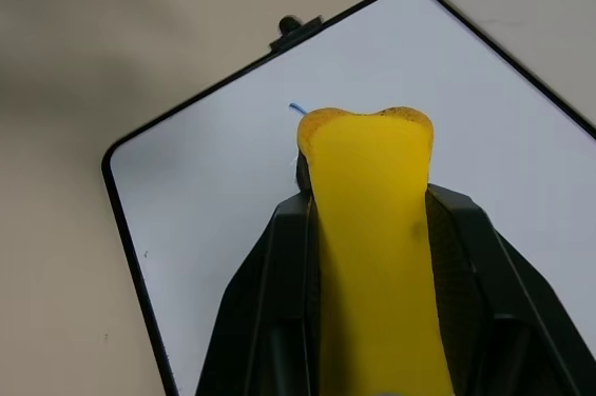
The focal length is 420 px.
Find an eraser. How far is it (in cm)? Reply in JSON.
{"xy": [367, 261], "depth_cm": 9.1}
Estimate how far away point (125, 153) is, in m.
0.217
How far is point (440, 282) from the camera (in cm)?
8.6
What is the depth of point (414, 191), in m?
0.098
